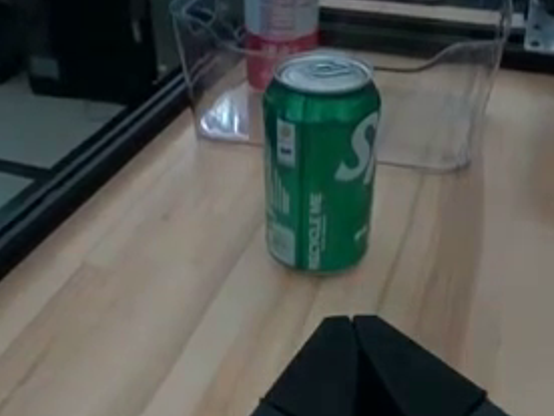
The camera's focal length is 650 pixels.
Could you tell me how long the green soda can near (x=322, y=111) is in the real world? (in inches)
5.0 inches

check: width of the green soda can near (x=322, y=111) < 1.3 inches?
no

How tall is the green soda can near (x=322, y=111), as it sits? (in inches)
4.9 inches

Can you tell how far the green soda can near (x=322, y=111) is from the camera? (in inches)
13.1 inches

